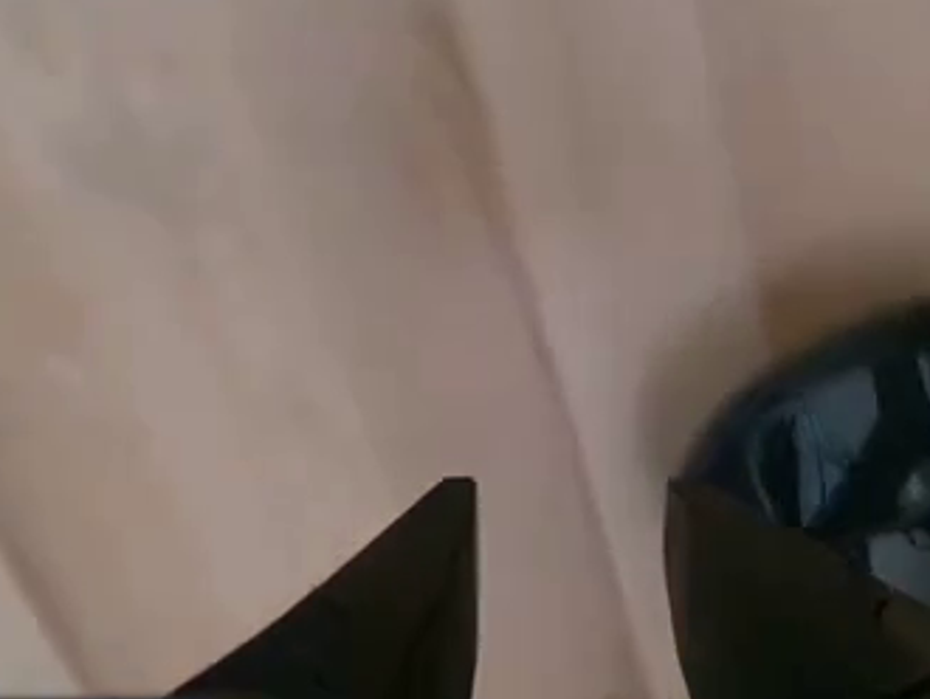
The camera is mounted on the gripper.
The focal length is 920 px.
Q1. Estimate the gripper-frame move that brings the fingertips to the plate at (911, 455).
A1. 7.6 centimeters to the right / 2.6 centimeters down / 7.4 centimeters forward

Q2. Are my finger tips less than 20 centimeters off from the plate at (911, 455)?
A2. yes

